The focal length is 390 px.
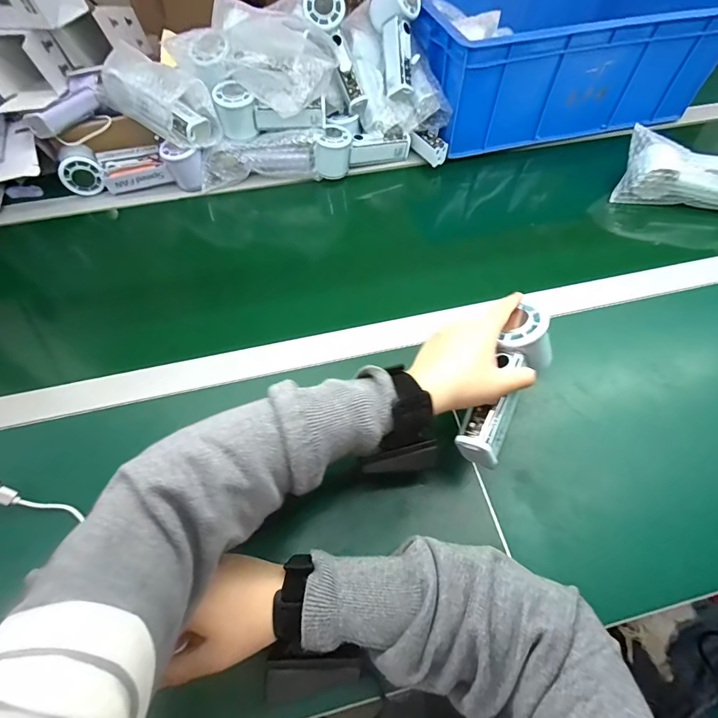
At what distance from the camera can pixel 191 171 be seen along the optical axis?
58.4 centimetres

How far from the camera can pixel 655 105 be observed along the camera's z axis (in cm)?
65.9

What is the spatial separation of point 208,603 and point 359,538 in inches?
5.43

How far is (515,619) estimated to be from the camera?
10.35 inches

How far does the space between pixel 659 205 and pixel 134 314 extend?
2.914ft

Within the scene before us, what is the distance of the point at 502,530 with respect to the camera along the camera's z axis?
357 millimetres

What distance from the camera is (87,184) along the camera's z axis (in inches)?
23.54

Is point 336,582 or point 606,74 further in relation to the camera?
point 606,74

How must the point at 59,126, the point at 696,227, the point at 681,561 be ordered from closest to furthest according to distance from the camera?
the point at 681,561, the point at 59,126, the point at 696,227

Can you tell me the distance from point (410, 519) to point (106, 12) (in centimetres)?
85.5

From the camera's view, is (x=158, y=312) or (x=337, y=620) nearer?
(x=337, y=620)

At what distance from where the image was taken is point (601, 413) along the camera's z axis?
42.2cm

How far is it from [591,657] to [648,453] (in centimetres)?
24.0

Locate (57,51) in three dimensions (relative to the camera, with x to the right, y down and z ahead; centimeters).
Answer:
(-44.6, -45.3, 57.2)

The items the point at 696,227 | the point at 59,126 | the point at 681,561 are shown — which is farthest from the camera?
the point at 696,227

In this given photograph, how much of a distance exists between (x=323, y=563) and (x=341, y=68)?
62.7 centimetres

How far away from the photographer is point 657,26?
0.552m

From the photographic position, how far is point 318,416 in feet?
0.918

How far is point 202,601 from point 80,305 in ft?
1.959

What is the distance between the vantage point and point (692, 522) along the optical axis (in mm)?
364

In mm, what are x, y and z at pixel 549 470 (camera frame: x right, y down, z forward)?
(193, 113, 392)

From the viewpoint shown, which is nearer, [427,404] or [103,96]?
[427,404]

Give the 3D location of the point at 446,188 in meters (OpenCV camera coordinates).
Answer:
(0.151, -0.295, 0.670)
